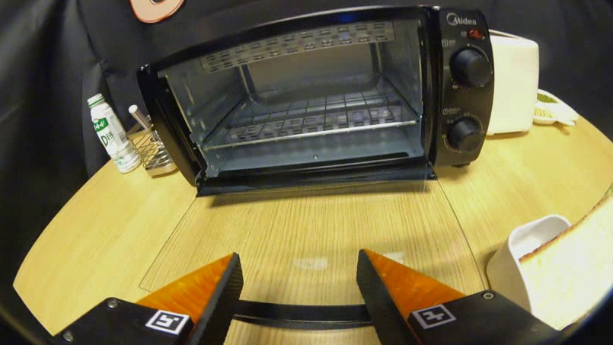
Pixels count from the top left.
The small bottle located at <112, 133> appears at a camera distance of 34.8 cm.
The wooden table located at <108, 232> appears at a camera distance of 26.7 cm.
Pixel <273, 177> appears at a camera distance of 25.2 cm.
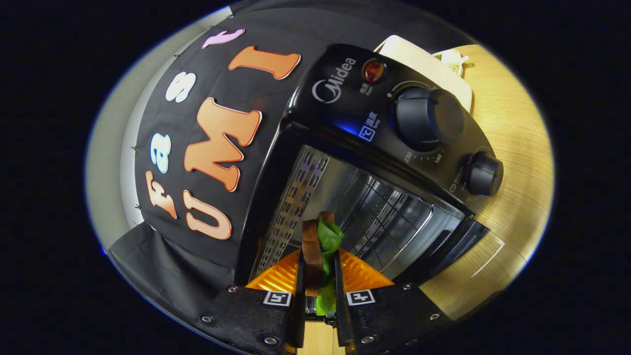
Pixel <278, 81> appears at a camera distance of 42.2 cm.
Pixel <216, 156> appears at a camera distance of 50.5 cm.
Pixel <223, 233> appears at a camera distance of 63.9 cm.
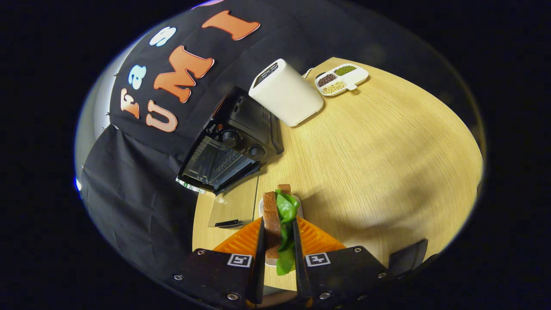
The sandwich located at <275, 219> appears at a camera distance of 12.0 cm.
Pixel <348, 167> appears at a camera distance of 21.4 cm.
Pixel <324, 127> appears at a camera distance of 27.9 cm.
